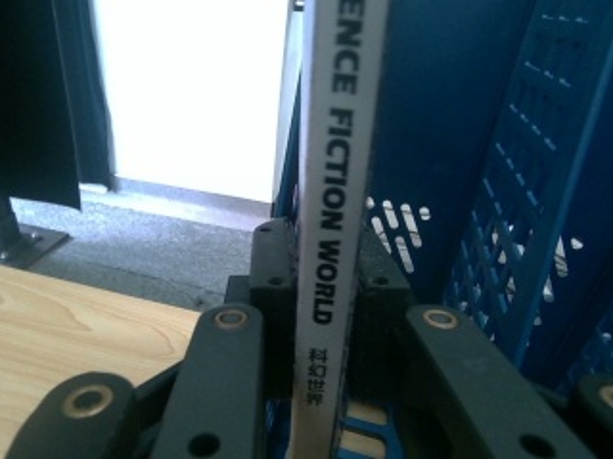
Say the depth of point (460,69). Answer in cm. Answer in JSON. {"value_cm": 20.5}
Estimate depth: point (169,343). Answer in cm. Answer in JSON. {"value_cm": 31.3}
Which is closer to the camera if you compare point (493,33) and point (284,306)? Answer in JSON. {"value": "point (284,306)"}
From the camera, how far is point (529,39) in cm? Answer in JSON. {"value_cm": 18.5}
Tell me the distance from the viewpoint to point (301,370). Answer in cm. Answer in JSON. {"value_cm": 7.4}
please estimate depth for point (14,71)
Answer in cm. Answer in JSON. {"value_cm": 114.5}
